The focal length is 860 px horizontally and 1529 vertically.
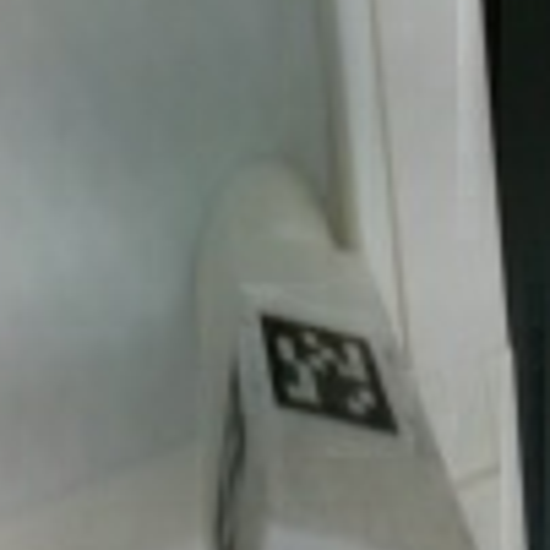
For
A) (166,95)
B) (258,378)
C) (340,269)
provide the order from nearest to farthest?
(258,378) < (340,269) < (166,95)

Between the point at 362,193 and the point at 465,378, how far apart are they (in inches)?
1.29

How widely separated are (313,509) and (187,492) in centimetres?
8.5

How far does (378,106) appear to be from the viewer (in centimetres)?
17.2

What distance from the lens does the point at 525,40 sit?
7.94 inches

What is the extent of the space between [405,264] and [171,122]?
2.16 inches

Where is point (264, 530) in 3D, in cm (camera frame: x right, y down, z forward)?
(-0.2, 1.9, 11.5)

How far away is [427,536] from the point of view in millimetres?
121

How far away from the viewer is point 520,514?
196mm

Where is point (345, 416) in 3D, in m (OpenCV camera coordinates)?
(0.011, 0.012, 0.136)

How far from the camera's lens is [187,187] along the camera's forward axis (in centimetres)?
19.7

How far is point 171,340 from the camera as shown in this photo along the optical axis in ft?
0.670

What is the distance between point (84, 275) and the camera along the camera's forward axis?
0.197 meters

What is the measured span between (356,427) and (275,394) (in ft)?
0.042

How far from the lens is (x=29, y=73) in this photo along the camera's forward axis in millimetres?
186

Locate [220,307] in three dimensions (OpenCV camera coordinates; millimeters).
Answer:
(-11, 4, 170)

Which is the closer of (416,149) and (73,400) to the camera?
(416,149)

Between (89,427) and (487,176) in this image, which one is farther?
(89,427)

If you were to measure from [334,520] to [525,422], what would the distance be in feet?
0.387

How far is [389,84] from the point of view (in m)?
0.171

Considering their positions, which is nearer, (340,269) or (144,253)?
(340,269)

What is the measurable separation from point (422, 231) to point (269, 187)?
33mm

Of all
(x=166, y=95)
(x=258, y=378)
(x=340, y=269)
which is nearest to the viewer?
(x=258, y=378)
